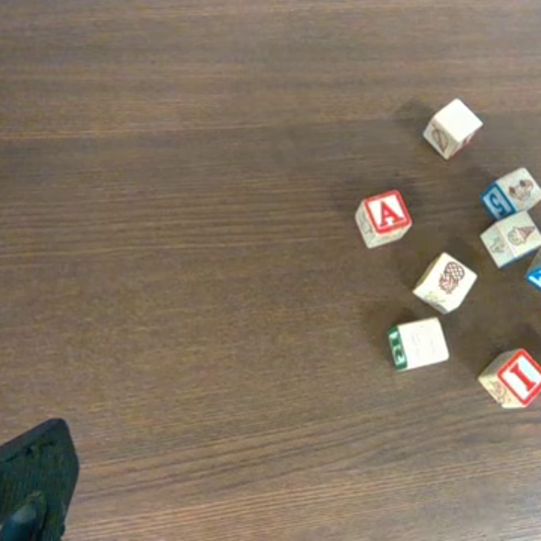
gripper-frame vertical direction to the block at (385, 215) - down
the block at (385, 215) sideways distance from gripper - 5.1 centimetres right
